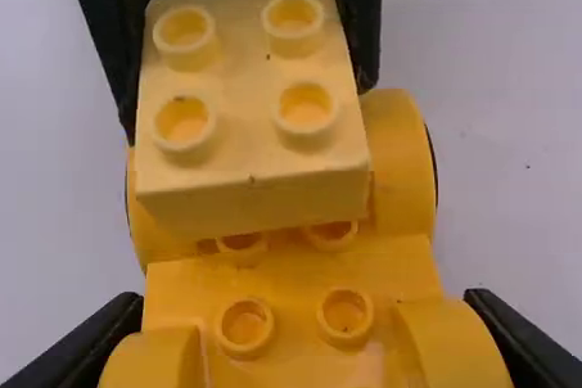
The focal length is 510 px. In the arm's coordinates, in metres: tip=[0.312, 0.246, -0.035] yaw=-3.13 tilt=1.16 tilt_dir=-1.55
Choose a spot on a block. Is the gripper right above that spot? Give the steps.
Block: at (247, 97)
Spot straight below the gripper: (309, 320)
Offset right in the picture ≈ -0.008 m
Offset up in the picture ≈ 0.018 m
Picture right, in the arm's axes = (cos(yaw), sin(yaw)) = (cos(-3.13), sin(-3.13)) = (-1.000, -0.012)
Picture up, in the arm's axes = (-sin(yaw), cos(yaw)) = (0.012, -1.000)
Move = offset right * picture right + offset up * picture up = -0.008 * (-1.000, -0.012) + 0.018 * (0.012, -1.000) = (0.008, -0.018) m
Target = tip + move = (0.312, 0.246) + (0.008, -0.018) = (0.320, 0.228) m
Distance to move = sqrt(0.008^2 + (-0.018)^2) = 0.01970 m
Lined up (within 0.02 m)? 0.01970 < 0.02, so yes
